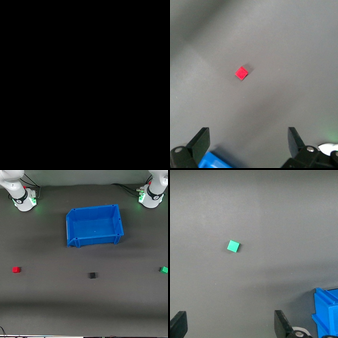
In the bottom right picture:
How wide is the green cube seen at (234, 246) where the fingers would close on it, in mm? roughly 38 mm
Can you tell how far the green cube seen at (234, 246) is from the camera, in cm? roughly 54.6 cm
